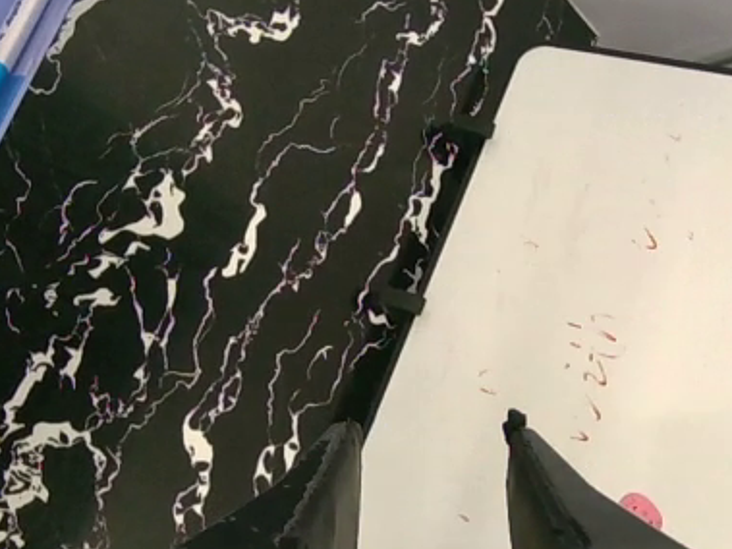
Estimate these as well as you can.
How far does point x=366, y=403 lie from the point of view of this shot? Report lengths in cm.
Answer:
The camera is 52.9 centimetres from point x=366, y=403.
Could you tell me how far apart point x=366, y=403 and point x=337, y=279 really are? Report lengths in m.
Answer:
Somewhere around 0.089 metres.
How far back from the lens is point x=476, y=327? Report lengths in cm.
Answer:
Roughly 50.8 centimetres from the viewpoint.
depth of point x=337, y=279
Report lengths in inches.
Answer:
The depth is 20.6 inches.
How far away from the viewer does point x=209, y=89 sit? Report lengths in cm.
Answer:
Depth: 48.3 centimetres.
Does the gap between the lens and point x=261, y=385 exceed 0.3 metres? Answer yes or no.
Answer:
Yes
